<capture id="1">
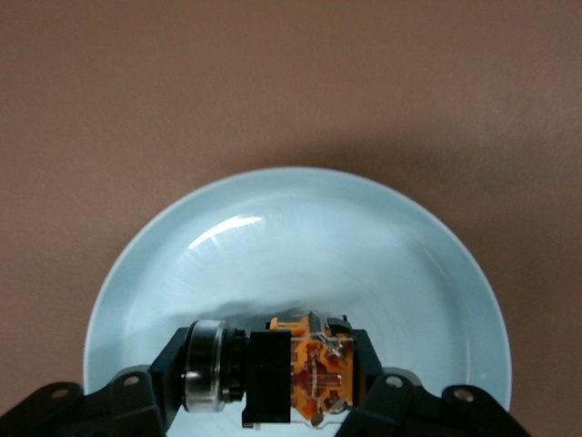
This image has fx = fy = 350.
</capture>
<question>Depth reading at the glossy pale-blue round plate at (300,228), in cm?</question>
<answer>15.8</answer>
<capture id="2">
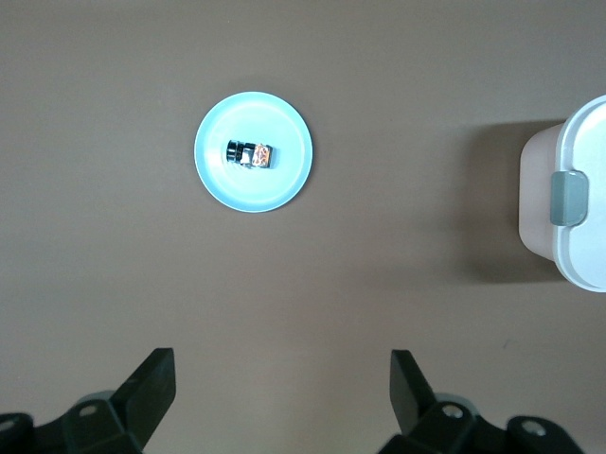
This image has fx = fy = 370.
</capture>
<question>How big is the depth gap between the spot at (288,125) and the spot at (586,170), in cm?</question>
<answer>14.8</answer>
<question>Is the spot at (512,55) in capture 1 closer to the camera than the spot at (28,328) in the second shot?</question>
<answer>Yes.</answer>
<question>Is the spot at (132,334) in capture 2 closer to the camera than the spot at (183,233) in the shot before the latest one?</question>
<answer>No.</answer>
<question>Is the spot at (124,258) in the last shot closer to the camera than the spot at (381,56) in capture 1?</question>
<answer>No.</answer>
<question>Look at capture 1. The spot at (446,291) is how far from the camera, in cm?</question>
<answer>15.8</answer>
